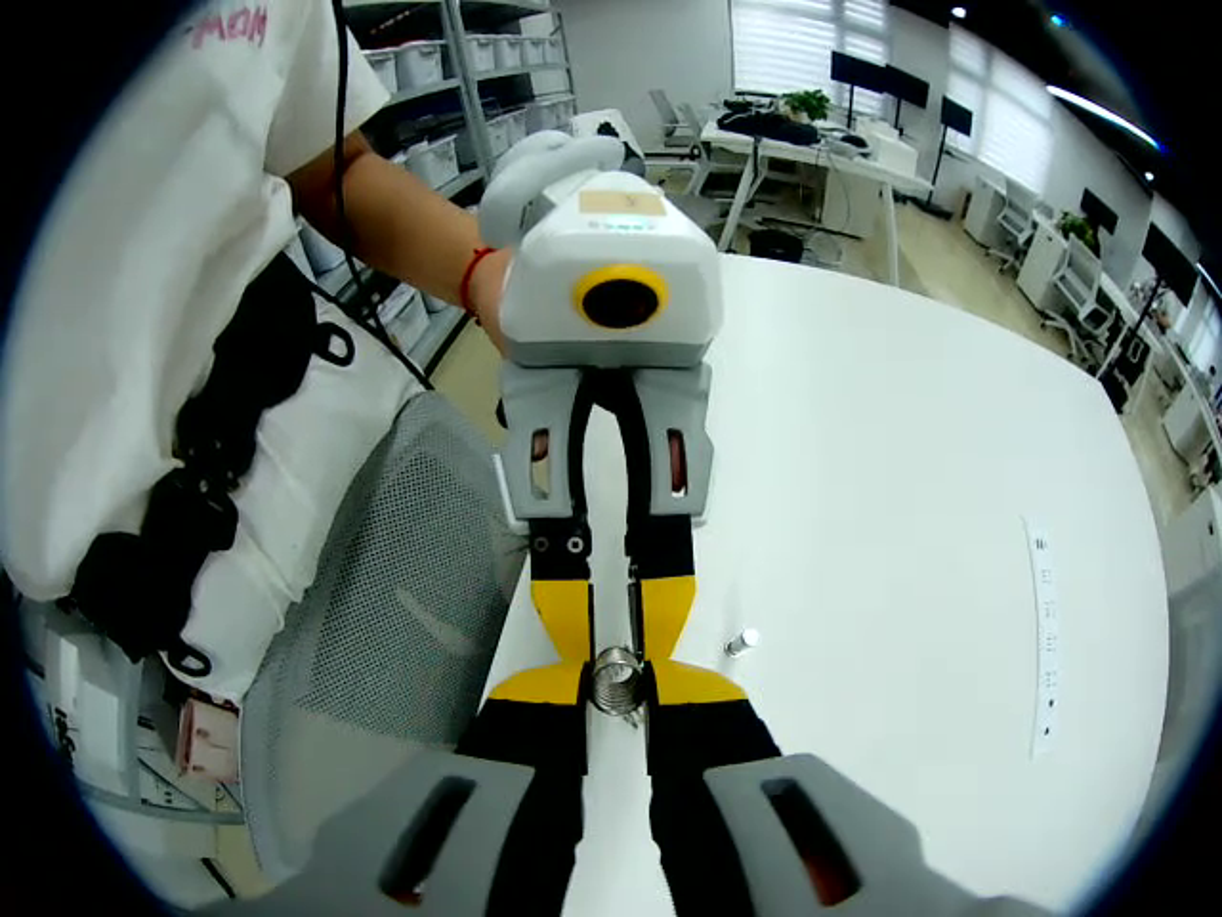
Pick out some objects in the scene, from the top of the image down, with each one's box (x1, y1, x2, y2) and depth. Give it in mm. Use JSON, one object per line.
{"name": "gray metal shelf", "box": [409, 306, 468, 374], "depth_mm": 1634}
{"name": "gray mesh chair", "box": [241, 394, 525, 883], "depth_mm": 268}
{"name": "small metal cylinder", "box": [724, 629, 760, 657], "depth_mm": 244}

